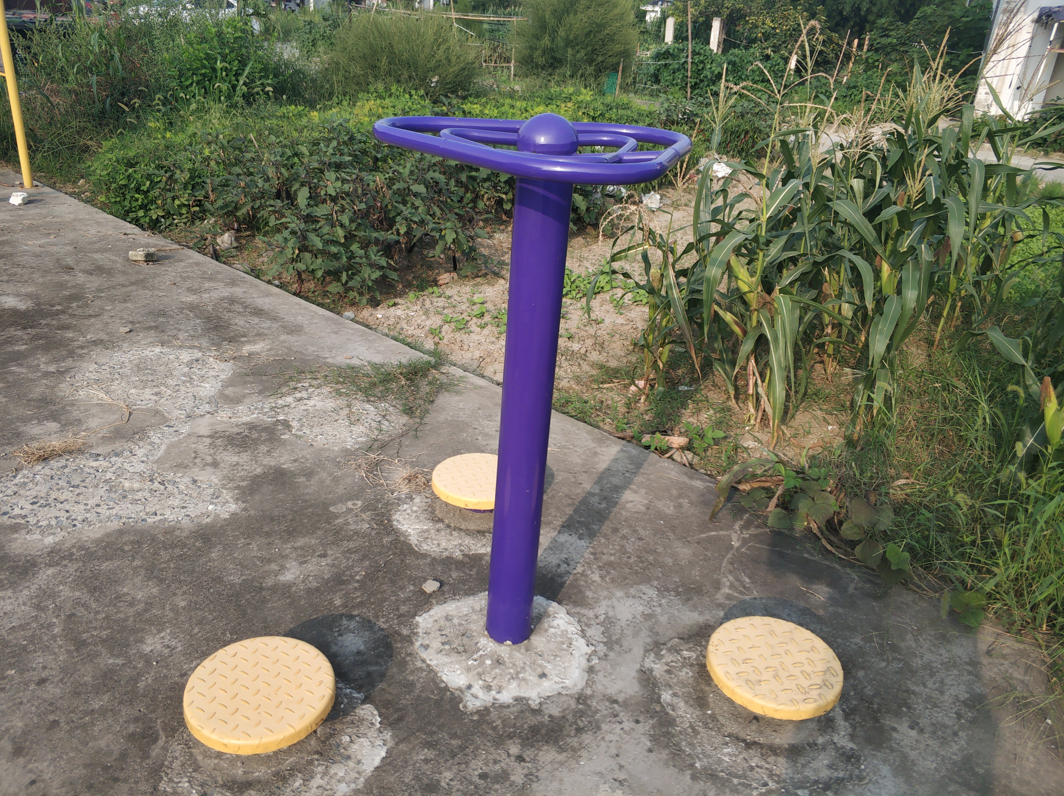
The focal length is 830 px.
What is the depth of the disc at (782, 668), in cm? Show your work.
Endpoints: (708, 668), (842, 668)
Physical size ≈ 32.7 cm
Size in the image = 842 − 708 = 134 px
Depth = focal length × physical size ÷ size in the image = 830 × 32.7 ÷ 134 = 202.5 cm
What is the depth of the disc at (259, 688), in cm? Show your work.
Endpoints: (183, 693), (335, 692)
Physical size ≈ 33.4 cm
Size in the image = √((335 − 183)² + (693 − 692)²) = 152 px
Depth = focal length × physical size ÷ size in the image = 830 × 33.4 ÷ 152 = 182.4 cm
